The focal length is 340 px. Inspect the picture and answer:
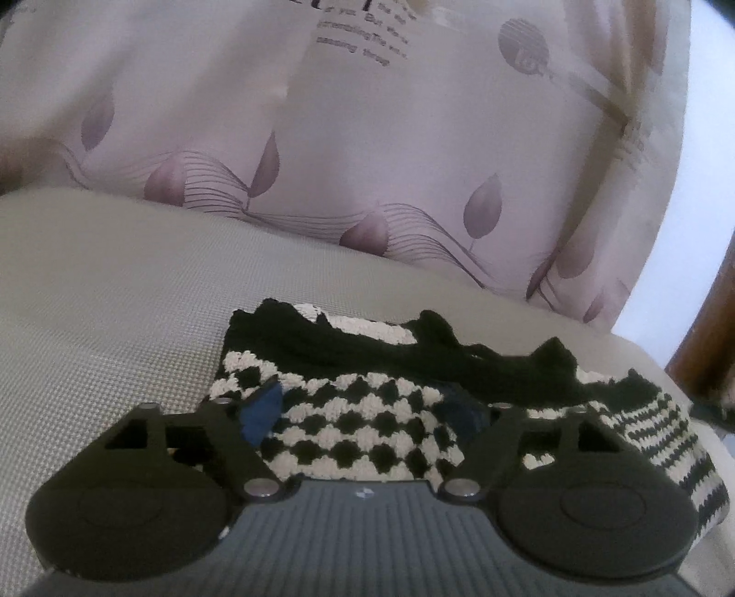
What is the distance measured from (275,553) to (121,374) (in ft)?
0.469

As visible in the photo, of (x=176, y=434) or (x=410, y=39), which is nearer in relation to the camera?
(x=176, y=434)

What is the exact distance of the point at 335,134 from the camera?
1.019 feet

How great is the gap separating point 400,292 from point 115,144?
379 millimetres

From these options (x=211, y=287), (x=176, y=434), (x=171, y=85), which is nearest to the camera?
(x=176, y=434)

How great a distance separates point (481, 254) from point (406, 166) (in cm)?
15.7

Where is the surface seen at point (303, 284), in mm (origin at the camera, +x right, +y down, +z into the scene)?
(-51, -17, 286)

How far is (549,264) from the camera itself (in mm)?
442

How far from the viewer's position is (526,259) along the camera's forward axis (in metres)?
0.435

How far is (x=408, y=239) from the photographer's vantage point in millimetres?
398

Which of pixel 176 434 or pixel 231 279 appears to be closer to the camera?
pixel 176 434

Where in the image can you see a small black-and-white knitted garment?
(367,427)

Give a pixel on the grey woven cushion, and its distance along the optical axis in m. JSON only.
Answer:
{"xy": [115, 299], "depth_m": 0.183}

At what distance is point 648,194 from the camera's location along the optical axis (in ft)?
1.233

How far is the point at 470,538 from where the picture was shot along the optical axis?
4.6 centimetres

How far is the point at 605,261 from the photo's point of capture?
1.397 feet

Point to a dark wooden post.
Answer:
(708,358)

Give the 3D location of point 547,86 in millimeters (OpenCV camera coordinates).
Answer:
(224, -267, 309)

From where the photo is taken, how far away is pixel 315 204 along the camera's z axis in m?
0.351

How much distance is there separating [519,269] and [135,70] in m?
0.558
